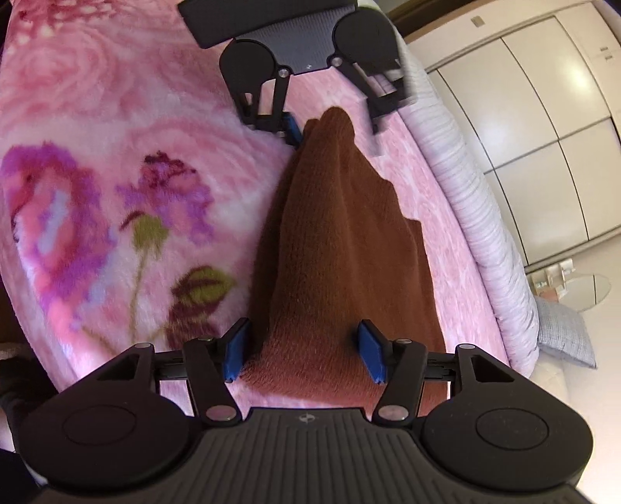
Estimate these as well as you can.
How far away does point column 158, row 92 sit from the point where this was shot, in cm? 14.9 cm
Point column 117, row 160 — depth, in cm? 12.1 cm
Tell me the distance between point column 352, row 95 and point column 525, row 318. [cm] 99.3 cm
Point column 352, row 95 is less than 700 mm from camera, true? yes
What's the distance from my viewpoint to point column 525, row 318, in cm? 87.3 cm
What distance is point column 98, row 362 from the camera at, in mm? 94 mm
